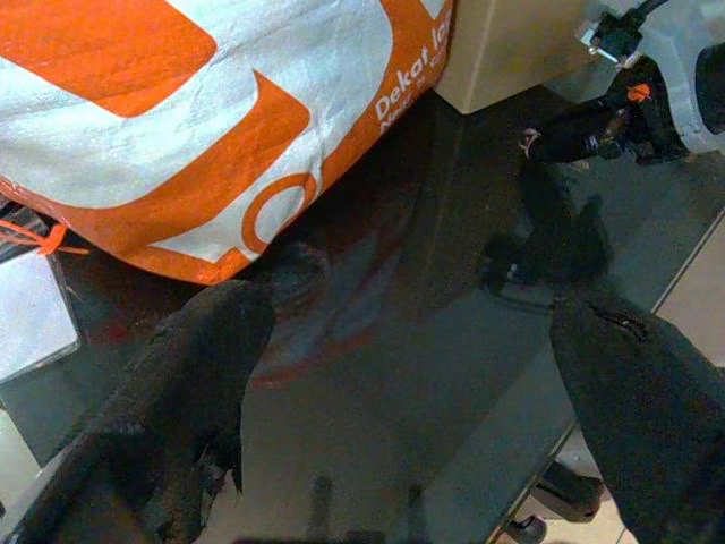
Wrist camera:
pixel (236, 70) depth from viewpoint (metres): 0.195
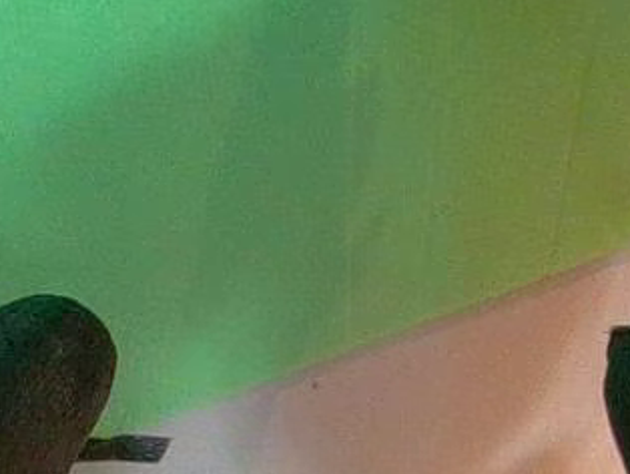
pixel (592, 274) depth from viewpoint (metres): 0.468
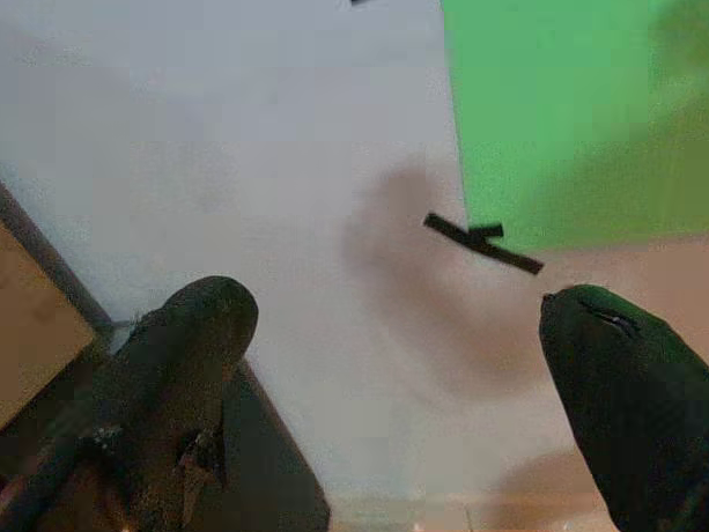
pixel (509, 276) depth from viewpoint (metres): 0.465
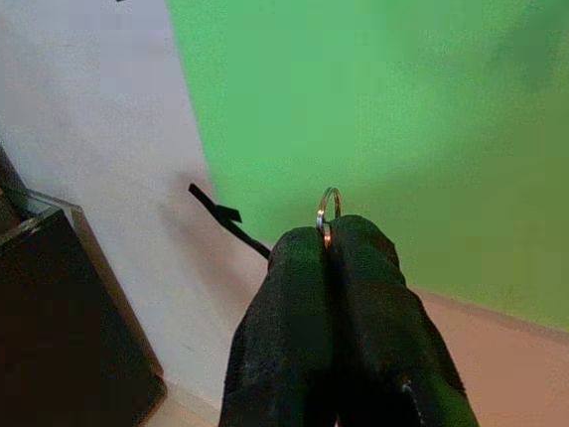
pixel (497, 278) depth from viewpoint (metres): 0.297
